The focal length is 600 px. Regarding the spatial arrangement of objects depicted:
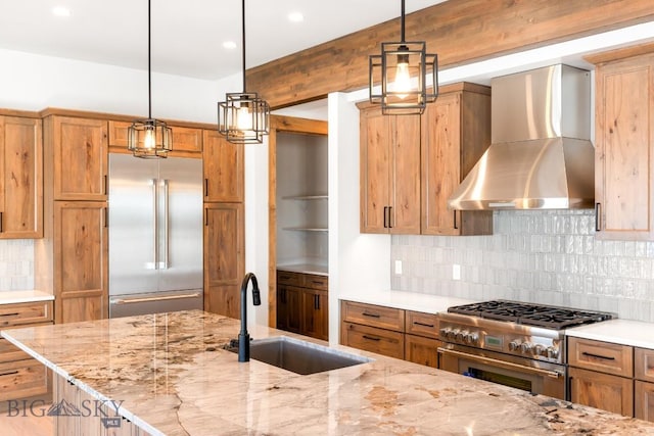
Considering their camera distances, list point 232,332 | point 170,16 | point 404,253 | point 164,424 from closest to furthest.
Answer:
point 164,424 → point 232,332 → point 170,16 → point 404,253

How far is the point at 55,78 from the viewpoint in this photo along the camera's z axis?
5.43 meters

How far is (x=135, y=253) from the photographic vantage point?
5262 mm

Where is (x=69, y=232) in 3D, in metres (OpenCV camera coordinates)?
(-2.12, 0.12, 4.97)

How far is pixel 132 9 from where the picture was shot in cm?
423

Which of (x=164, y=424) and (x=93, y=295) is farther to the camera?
(x=93, y=295)

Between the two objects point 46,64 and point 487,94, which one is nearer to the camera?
point 487,94

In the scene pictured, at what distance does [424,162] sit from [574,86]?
1.18 meters

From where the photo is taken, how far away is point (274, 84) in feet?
18.4

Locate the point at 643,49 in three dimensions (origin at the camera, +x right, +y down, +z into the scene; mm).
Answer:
(1708, -911, 3258)

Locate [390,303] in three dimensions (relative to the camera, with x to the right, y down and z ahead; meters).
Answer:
(0.47, 0.64, 4.48)

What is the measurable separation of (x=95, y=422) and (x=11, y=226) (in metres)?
2.93

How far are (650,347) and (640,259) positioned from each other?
0.82 m

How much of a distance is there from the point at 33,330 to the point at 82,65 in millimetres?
3109

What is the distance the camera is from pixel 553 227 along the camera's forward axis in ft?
13.5

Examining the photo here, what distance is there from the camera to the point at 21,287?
5320mm

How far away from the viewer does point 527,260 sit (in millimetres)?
4270

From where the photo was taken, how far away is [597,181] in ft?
11.5

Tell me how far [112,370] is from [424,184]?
278 cm

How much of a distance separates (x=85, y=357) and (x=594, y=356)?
8.48ft

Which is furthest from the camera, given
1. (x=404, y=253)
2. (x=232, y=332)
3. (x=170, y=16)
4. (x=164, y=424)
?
(x=404, y=253)

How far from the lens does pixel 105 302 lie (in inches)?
202

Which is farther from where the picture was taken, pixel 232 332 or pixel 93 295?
pixel 93 295
